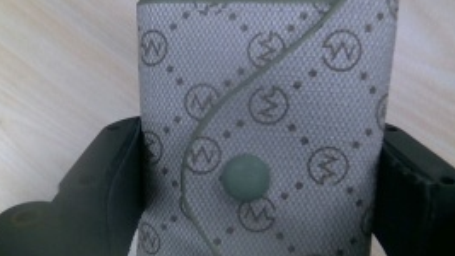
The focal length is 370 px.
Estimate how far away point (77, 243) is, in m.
0.067
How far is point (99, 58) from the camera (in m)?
0.202
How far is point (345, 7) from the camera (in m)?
0.070
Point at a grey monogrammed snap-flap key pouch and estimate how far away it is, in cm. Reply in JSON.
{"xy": [263, 164], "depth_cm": 7.5}
